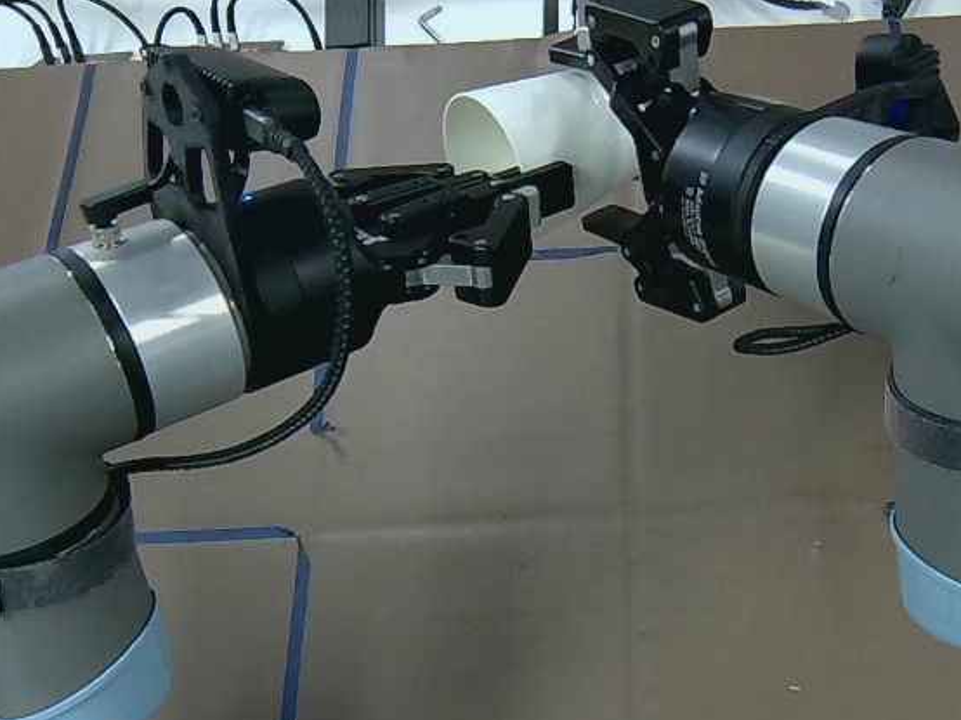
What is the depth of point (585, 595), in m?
0.863
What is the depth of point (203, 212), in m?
0.454
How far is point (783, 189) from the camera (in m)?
0.461
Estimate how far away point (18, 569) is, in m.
0.442
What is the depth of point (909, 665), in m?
0.829
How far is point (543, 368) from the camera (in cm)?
94.1
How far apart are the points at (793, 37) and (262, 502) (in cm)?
61.4
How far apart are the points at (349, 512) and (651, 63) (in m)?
0.471
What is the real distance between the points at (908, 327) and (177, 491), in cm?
65.0
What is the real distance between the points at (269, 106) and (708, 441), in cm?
52.5
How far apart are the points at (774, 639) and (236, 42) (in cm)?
80.0
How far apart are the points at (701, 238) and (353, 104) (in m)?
0.663
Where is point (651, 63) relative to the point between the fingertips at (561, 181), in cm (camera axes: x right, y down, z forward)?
4.1, -3.3, -5.8
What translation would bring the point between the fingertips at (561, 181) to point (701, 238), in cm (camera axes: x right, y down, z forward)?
6.2, 4.5, -7.1
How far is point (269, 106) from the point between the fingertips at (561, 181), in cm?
18.5
